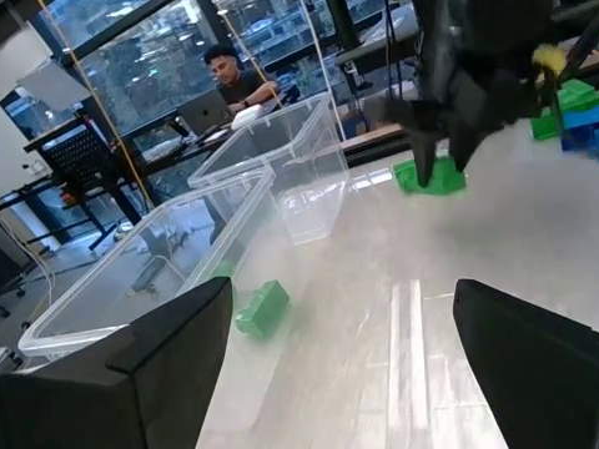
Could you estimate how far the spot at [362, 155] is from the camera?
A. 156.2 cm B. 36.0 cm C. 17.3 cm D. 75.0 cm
D
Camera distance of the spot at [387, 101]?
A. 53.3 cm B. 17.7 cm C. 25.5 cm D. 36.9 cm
D
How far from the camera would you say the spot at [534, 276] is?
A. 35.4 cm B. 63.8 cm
A
